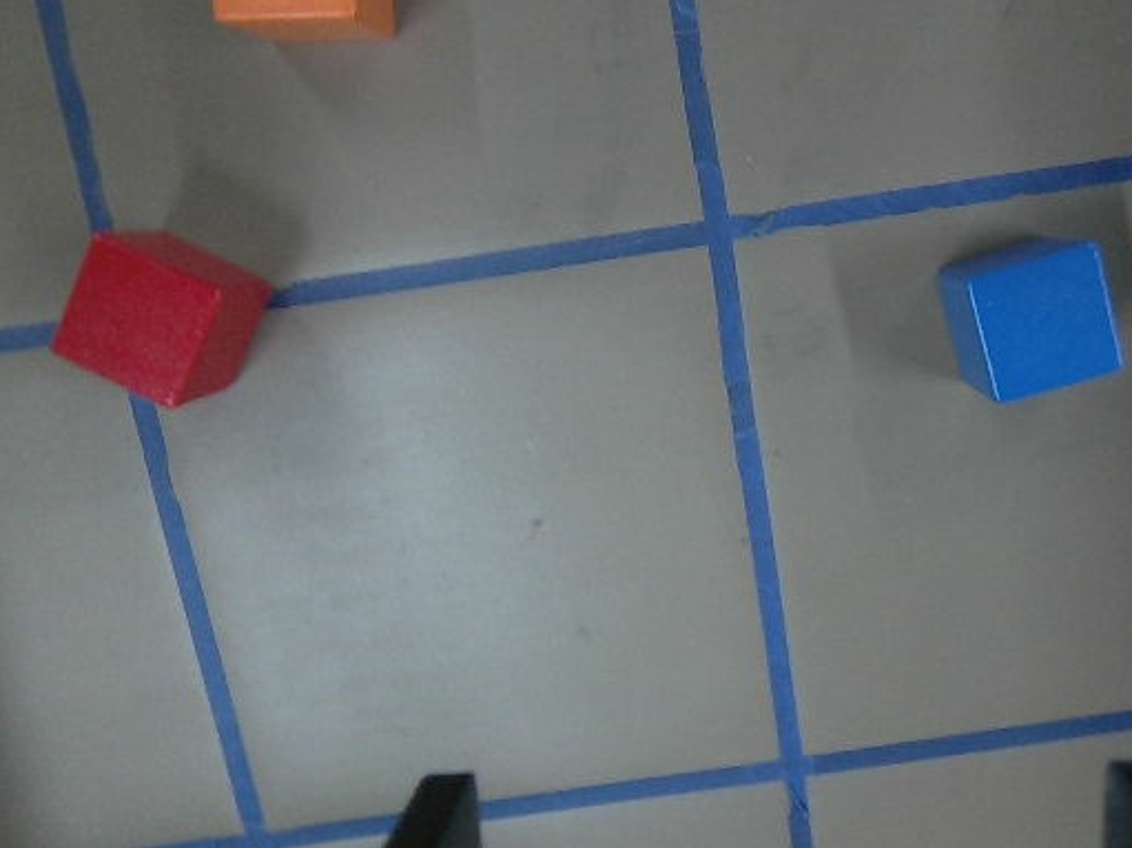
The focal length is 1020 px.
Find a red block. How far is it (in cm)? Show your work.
Pixel: (156, 319)
Opposite edges: (129, 390), (194, 244)
Size in pixels = sqrt((194 - 129)**2 + (390 - 244)**2) = 160 px
Actual size ~ 6.4 cm
Depth = focal length * actual size / size in pixels = 1020 * 6.4 / 160 = 40.8 cm
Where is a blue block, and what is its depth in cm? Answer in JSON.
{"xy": [1031, 319], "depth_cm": 37.6}
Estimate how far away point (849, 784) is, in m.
0.467
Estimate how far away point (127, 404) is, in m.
0.429
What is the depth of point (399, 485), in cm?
43.6
